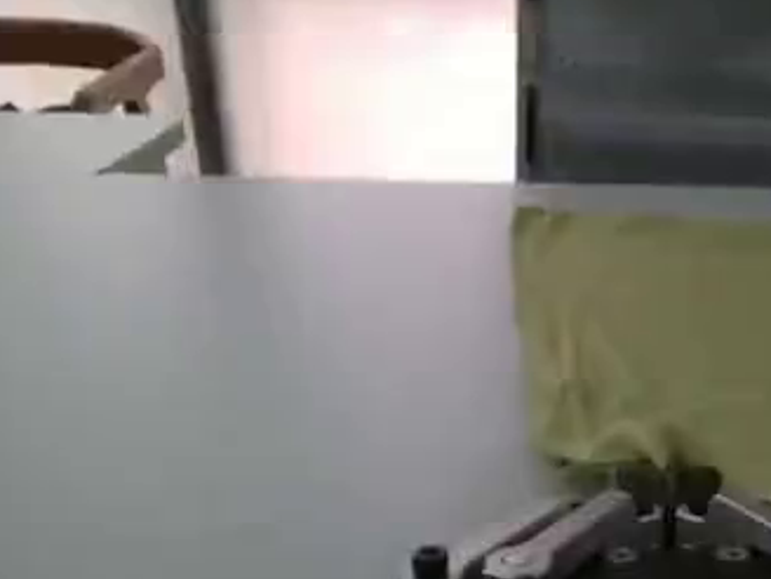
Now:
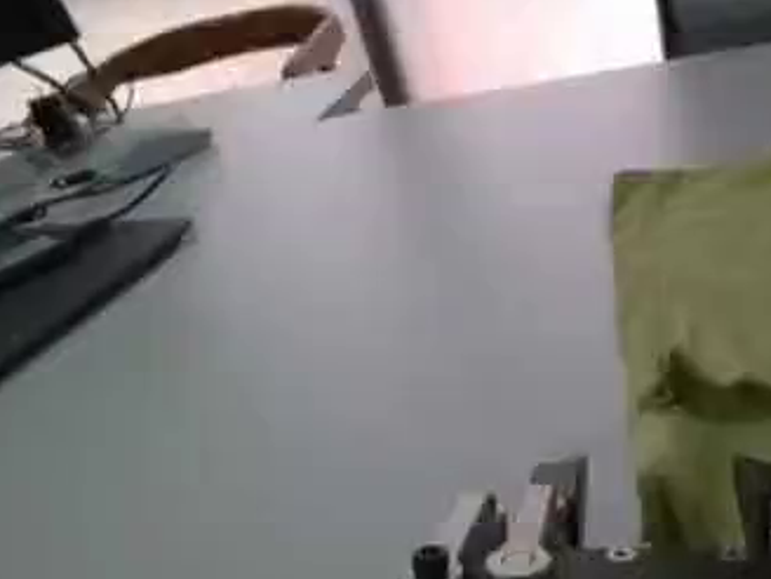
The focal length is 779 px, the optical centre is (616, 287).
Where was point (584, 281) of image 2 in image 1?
[410, 456]
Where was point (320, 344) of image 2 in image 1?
[14, 510]
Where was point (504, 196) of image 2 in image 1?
[321, 316]
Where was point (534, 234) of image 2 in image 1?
[353, 376]
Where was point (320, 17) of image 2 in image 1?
[139, 47]
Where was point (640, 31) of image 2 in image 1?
[494, 130]
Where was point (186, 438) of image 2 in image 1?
out of view
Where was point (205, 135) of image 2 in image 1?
out of view
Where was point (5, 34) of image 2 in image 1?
out of view
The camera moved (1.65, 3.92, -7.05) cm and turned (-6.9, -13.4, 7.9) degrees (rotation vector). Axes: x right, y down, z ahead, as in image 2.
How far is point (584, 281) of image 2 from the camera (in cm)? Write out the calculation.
Same point in image 1: (410, 456)
Lens distortion: small
Without the rotation = (410, 456) rotated by (6.9, 13.4, -7.9) degrees = (616, 369)
Disparity in y = 369 − 281 = 88 px
Pixels from centre = 369 − 287 = 82 px
Depth = (focal length × move down − pixels from centre × move ahead) / disparity = (779 × 3.92 − 82 × (-7.05)) / 88 = (3053.68 − (-578.1)) / 88 = 3631.78 / 88 = 41.3 cm
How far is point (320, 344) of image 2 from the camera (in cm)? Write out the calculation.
Same point in image 1: (14, 510)
Lens distortion: small
Without the rotation = (14, 510) rotated by (6.9, 13.4, -7.9) degrees = (299, 446)
Disparity in y = 446 − 344 = 102 px
Pixels from centre = 446 − 287 = 159 px
Depth = (focal length × move down − pixels from centre × move ahead) / disparity = (779 × 3.92 − 159 × (-7.05)) / 102 = (3053.68 − (-1120.95)) / 102 = 4174.63 / 102 = 40.9 cm
